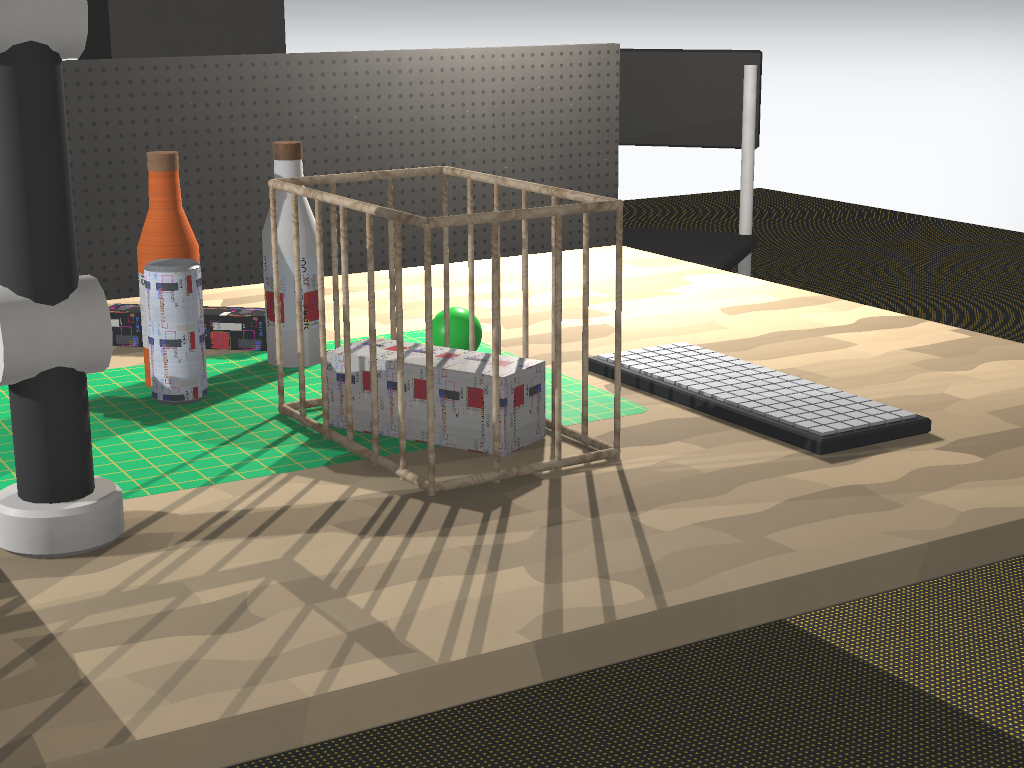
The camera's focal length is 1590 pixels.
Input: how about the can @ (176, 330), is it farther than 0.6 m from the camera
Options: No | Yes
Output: Yes
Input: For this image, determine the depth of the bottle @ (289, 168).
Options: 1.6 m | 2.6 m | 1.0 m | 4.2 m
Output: 1.6 m
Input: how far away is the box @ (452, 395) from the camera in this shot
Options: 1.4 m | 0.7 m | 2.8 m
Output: 1.4 m
